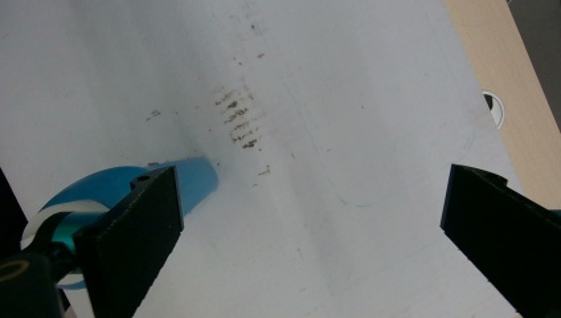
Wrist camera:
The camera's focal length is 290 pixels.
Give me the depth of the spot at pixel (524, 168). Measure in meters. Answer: The spot at pixel (524, 168) sits 0.353 m from the camera.
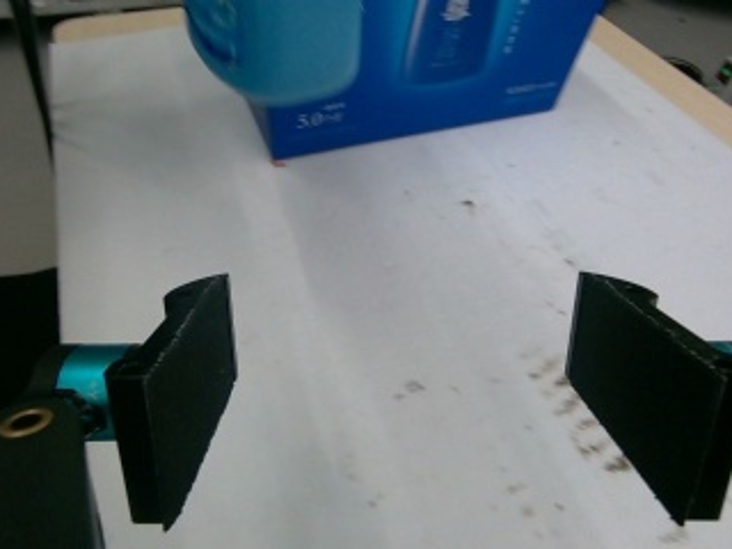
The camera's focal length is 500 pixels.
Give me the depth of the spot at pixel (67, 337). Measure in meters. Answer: The spot at pixel (67, 337) sits 0.252 m from the camera.
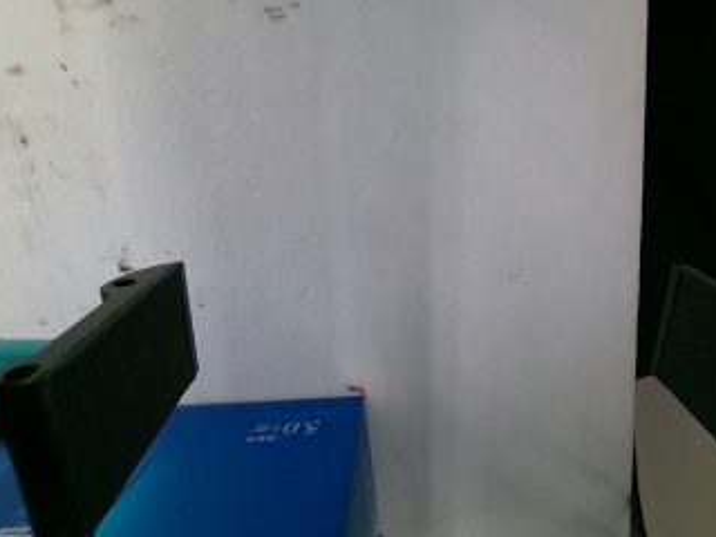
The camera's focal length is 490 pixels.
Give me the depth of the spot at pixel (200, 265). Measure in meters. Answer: The spot at pixel (200, 265) sits 0.248 m from the camera.
